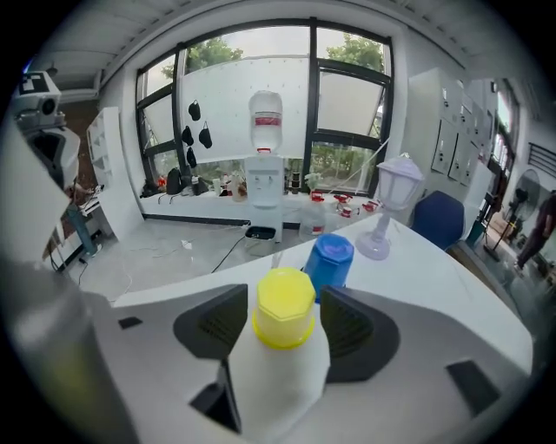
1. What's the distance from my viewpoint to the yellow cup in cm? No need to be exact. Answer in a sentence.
By my estimate, the yellow cup is 9 cm from the camera.
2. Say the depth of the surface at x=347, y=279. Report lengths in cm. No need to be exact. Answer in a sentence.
The camera sees the surface at x=347, y=279 at a depth of 19 cm.
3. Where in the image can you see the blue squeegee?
I don't see any blue squeegee in this image.
